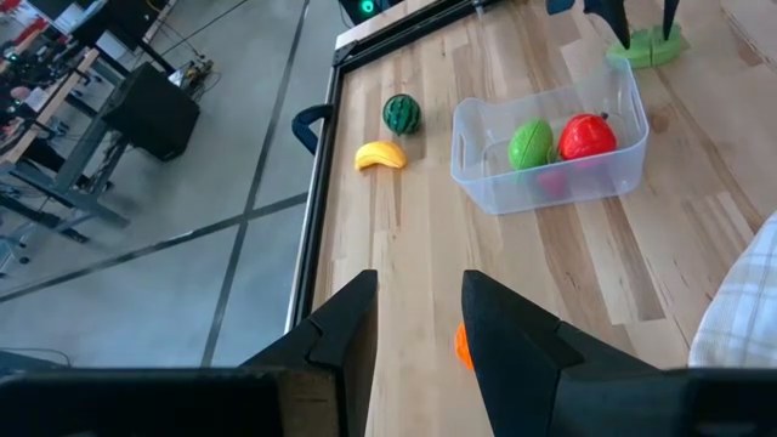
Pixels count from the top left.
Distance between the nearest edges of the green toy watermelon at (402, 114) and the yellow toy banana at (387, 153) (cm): 1.9
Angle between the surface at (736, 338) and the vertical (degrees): 80
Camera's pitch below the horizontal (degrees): 46
